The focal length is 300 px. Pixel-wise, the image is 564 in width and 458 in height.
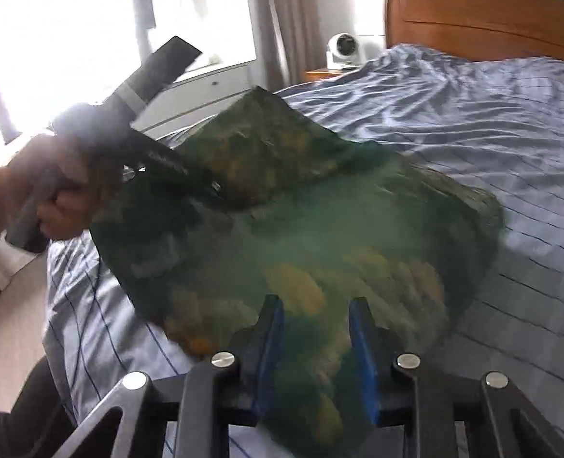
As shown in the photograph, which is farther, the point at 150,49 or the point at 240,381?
the point at 150,49

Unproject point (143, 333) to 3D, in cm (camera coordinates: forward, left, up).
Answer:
(31.2, 16.6, -12.2)

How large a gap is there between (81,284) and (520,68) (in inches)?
68.55

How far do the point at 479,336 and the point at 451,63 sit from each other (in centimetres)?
155.2

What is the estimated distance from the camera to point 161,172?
0.228m

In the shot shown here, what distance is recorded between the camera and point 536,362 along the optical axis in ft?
0.611

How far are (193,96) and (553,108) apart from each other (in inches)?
84.01

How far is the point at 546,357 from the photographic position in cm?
18.5

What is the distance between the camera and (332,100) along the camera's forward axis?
950 mm

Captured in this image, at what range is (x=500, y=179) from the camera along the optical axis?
454mm

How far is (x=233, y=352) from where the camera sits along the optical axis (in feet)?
0.287

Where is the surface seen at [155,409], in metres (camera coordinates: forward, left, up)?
(0.065, 0.036, -0.049)

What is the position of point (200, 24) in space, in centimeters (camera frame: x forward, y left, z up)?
(229.3, 83.4, 193.5)

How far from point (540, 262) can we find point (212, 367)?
401mm

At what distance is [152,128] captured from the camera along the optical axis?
1.845m

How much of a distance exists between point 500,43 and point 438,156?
1.346 meters

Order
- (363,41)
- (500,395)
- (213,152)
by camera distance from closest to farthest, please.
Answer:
1. (500,395)
2. (213,152)
3. (363,41)

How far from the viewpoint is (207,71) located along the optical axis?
191.6 centimetres

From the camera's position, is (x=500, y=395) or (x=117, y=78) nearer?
(x=500, y=395)

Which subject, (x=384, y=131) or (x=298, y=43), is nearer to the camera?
(x=384, y=131)

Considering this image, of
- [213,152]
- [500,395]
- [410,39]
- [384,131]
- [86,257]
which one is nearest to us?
[500,395]

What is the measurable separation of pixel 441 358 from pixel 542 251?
0.742ft

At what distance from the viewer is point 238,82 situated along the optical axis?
2059 millimetres
